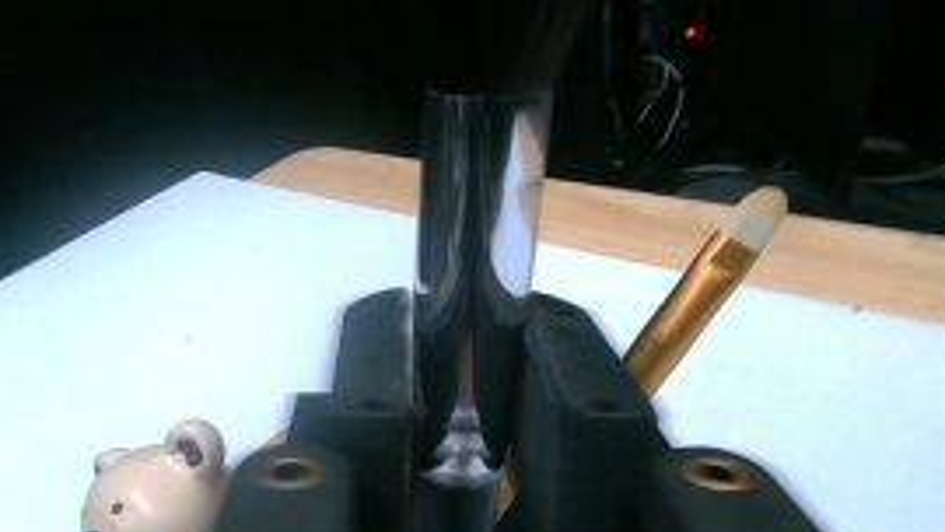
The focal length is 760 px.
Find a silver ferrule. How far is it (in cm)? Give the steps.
Location: (484, 131)
Endpoints: (459, 449), (488, 97)
Span in the image = sqrt((488 - 459)^2 + (449 - 97)^2) = 353 px
Real span: about 4.0 cm
Distance from the camera = focal length * real span / span in the image = 760 * 4.0 / 353 = 8.6 cm
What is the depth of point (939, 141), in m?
1.544
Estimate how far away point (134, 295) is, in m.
0.388
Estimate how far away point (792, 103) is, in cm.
149.8
